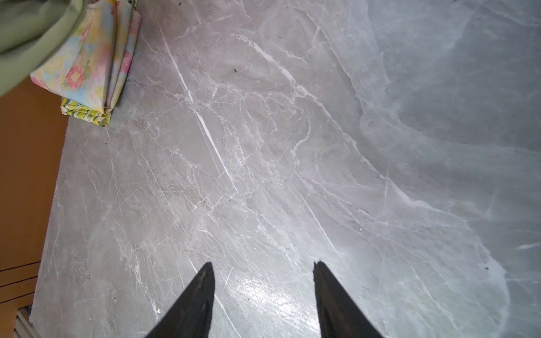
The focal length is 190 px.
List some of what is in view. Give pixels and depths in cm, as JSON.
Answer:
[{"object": "stacked flowered skirt", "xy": [88, 58], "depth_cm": 35.7}]

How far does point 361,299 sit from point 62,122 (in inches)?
26.44

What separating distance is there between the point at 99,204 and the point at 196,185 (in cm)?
24.5

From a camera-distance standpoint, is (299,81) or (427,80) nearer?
(427,80)

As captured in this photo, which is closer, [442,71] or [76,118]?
[442,71]

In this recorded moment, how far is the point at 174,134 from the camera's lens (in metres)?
0.298

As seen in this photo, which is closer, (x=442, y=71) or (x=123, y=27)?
(x=442, y=71)

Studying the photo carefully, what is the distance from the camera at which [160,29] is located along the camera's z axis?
34.2 cm

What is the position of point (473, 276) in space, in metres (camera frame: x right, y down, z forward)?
(0.160, 0.079, 0.145)

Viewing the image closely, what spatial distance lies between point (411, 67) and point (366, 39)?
52mm

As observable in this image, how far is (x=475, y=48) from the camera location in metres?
0.158

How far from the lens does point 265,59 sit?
0.798 ft

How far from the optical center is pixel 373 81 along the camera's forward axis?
188 millimetres

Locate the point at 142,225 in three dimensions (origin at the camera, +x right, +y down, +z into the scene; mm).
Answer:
(-199, 91, 308)

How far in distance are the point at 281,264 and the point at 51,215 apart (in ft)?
1.875

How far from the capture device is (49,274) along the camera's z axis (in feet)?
1.378

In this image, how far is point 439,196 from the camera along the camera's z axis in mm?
158

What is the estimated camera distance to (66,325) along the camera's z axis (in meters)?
0.371
